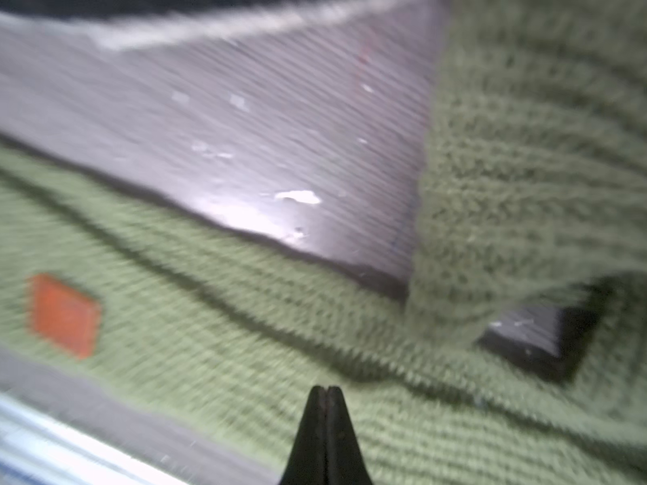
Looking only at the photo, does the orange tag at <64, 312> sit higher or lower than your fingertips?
higher

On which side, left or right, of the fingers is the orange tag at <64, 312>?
left

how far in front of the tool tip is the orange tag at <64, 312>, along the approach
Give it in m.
0.027 m

